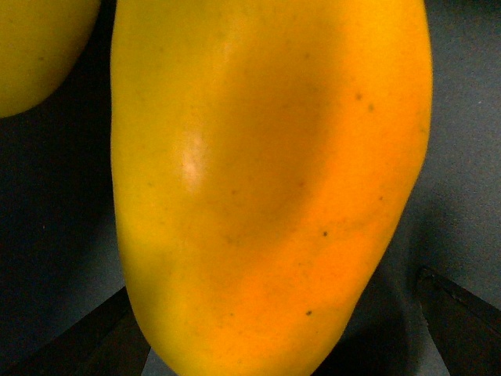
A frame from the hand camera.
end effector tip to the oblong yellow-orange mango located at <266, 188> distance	0.06 meters
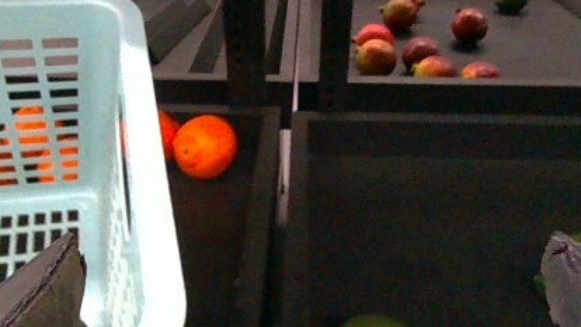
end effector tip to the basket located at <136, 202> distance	0.18 meters
